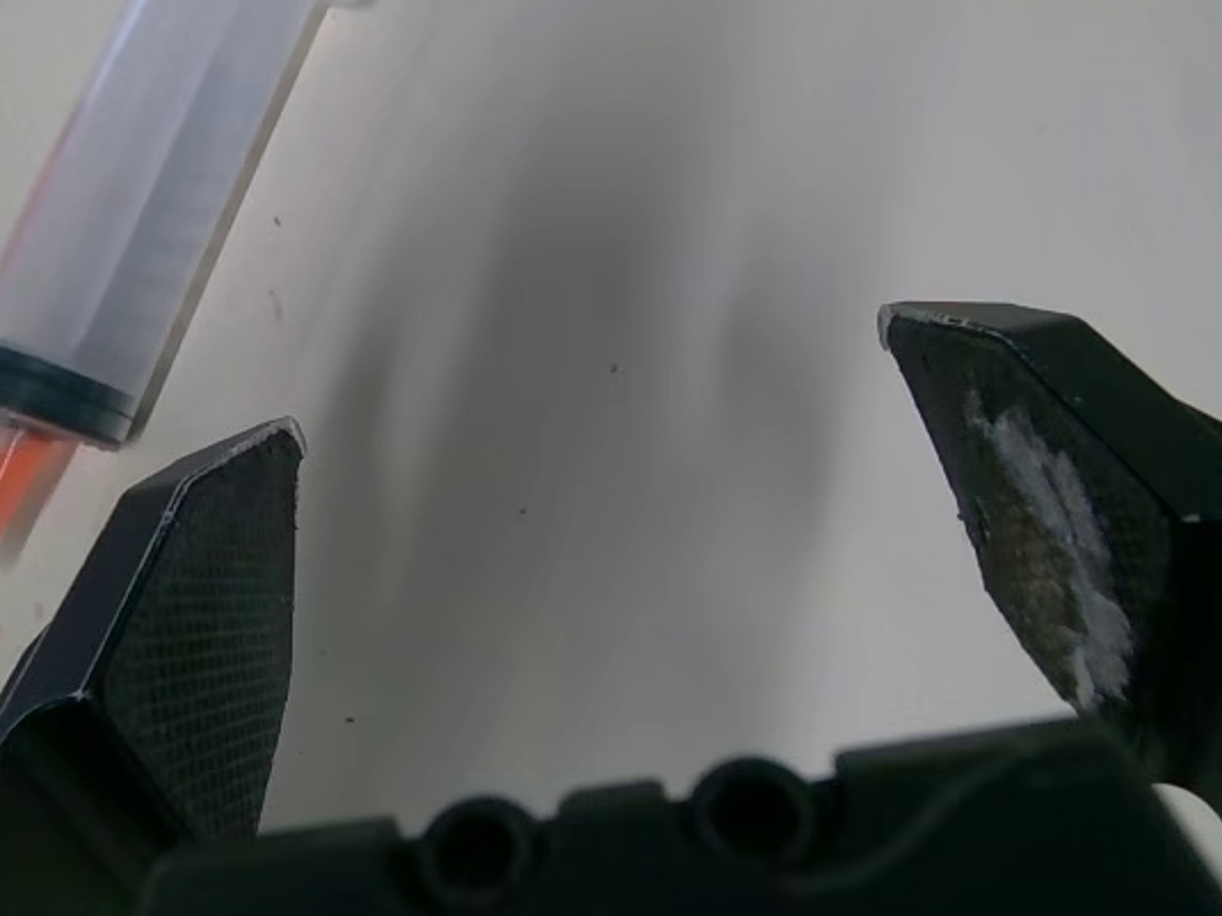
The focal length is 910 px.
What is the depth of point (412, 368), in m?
0.189
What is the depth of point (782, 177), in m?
0.198
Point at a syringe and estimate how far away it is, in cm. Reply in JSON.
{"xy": [69, 332], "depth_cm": 17.8}
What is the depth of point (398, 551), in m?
0.175
